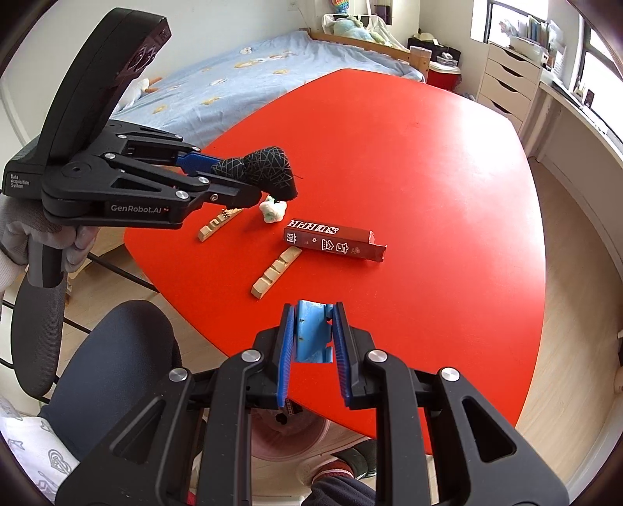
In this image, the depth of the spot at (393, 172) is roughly 11.0 inches.
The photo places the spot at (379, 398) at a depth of 2.4 inches.
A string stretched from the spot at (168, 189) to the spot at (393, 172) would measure 10.2 inches.
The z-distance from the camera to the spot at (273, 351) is 3.1 inches.
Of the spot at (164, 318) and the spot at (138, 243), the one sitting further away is the spot at (164, 318).
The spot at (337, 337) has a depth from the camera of 3.6 inches.
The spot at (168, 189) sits 4.0 inches from the camera.
